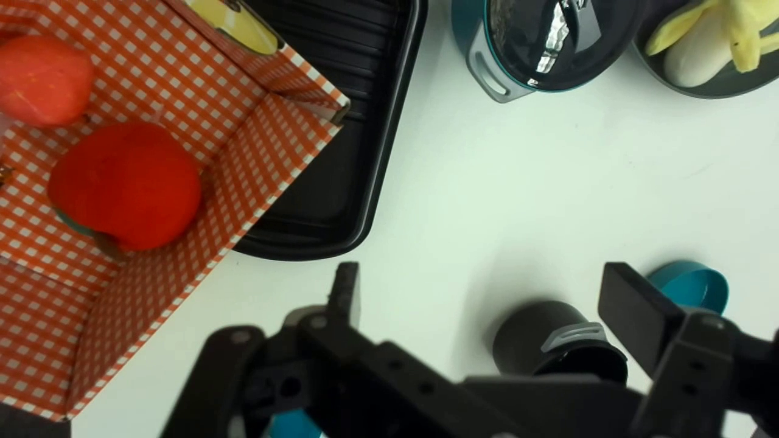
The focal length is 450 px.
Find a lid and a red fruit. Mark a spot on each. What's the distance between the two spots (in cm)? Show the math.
Lid: at (558, 38), depth ≈ 29.8 cm
Red fruit: at (125, 180), depth ≈ 25.5 cm
Gap in the image plane ≈ 28.1 cm
Depth gap = 29.8 − 25.5 = 4.3 cm
Total distance = √(gap in the image plane² + depth gap²) = √(28.1² + 4.3²) = 28.4 cm
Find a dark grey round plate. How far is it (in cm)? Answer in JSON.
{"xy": [731, 83], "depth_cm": 40.7}
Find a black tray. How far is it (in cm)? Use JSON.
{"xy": [355, 37], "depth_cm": 34.6}
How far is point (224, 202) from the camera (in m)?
0.29
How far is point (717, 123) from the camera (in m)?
0.47
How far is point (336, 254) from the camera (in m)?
0.39
